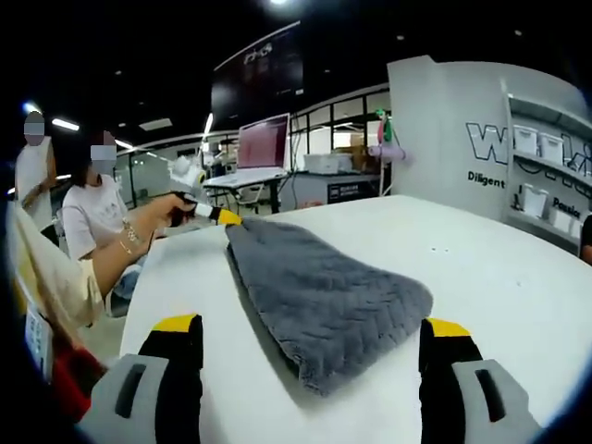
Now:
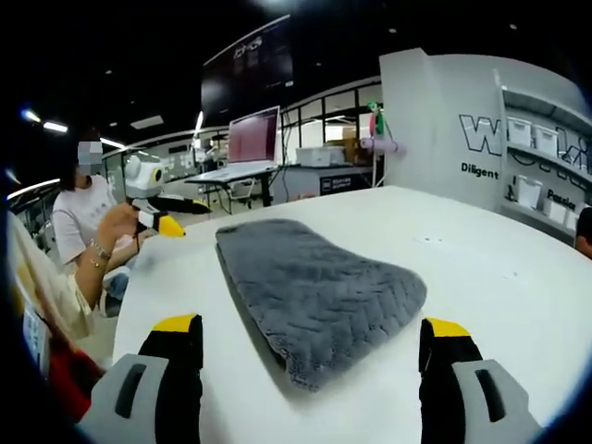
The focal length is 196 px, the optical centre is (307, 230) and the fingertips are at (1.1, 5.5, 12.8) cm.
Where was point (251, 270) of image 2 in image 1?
[262, 276]
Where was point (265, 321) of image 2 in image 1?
[278, 327]
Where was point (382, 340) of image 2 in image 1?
[390, 348]
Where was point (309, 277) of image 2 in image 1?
[320, 286]
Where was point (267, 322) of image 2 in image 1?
[280, 328]
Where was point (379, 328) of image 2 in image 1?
[388, 337]
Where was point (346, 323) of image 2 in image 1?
[357, 331]
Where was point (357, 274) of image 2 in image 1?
[366, 284]
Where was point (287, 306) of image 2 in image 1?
[299, 314]
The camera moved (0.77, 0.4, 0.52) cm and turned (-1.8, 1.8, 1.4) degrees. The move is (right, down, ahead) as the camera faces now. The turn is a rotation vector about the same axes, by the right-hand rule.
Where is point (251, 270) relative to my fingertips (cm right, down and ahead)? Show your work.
Match in image 1: (262, 276)
Lens distortion: small
Corrected for the turn = (262, 276) rotated by (1.8, -1.8, -1.4) degrees = (257, 271)
Shift in x = 257 − 251 = 6 px, too small to triangulate
Estimated depth ≈ 23.8 cm
Right of the camera ≈ -7.1 cm
Down from the camera ≈ 5.0 cm
Offset = (right, down, depth) − fingertips = (-7.1, 5.0, 23.8) − (1.1, 5.5, 12.8) = (-8.2, -0.5, 11.0) cm
If I closed now, would that point be between the fingertips? no
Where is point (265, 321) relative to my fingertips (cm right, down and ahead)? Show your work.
Match in image 1: (278, 327)
Lens distortion: small
Corrected for the turn = (278, 327) rotated by (1.8, -1.8, -1.4) degrees = (274, 321)
Shift in x = 274 − 265 = 9 px, too small to triangulate
Estimated depth ≈ 15.4 cm
Right of the camera ≈ -3.6 cm
Down from the camera ≈ 7.8 cm
Offset = (right, down, depth) − fingertips = (-3.6, 7.8, 15.4) − (1.1, 5.5, 12.8) = (-4.7, 2.3, 2.6) cm
If I closed now, would that point be between the fingertips? no
